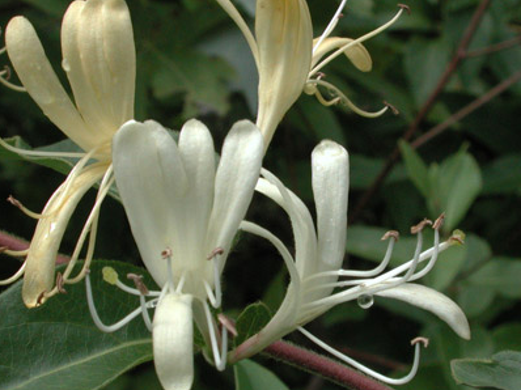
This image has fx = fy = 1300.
the cream colored petal @ (280, 45) z distance from camera (meters):
0.150
